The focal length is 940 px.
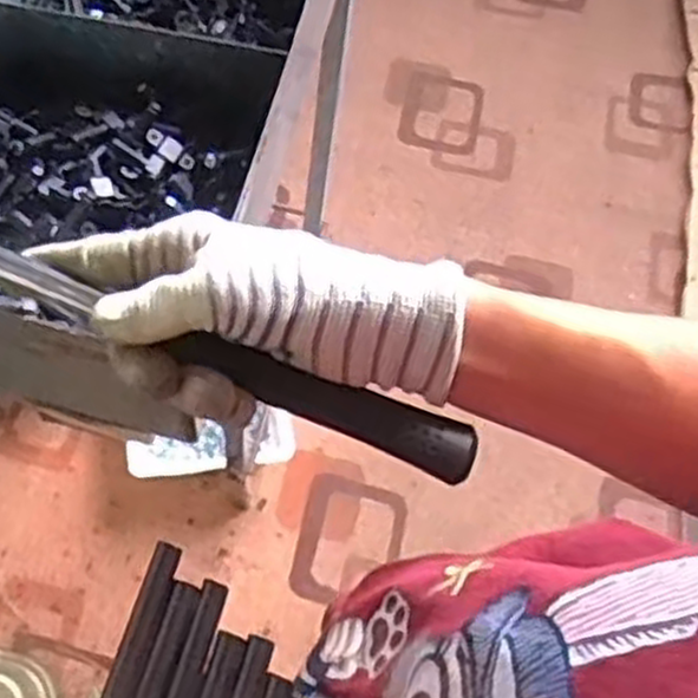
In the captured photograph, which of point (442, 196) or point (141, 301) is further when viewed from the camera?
point (442, 196)

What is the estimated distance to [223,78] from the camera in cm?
57.5

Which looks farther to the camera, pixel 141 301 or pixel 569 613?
pixel 141 301

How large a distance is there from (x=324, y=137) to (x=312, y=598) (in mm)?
635

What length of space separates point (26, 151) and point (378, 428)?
0.307 meters

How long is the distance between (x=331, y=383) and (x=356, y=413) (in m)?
0.015

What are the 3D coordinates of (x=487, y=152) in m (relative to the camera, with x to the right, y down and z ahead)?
(0.247, -0.360, 1.743)

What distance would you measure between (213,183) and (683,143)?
1.451 meters

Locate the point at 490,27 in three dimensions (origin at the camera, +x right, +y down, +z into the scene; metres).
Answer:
(0.284, -0.654, 1.917)

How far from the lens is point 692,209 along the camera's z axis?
5.614 feet

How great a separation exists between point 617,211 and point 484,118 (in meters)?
0.315

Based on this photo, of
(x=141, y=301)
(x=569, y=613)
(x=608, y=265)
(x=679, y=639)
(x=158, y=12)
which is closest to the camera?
(x=679, y=639)

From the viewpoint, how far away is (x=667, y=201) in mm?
1699

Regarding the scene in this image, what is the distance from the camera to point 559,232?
1.628 m

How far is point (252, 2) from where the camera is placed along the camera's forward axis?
2.045ft

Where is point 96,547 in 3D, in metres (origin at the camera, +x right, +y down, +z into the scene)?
(-0.358, 0.279, 1.320)

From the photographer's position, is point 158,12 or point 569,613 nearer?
point 569,613

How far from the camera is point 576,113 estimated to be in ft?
5.905

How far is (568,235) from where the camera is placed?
5.331ft

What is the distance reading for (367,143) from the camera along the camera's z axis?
1.691 meters

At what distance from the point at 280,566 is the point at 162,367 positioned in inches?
40.96

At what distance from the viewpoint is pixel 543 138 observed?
1.757 metres

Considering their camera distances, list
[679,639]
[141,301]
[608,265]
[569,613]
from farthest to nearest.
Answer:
[608,265], [141,301], [569,613], [679,639]
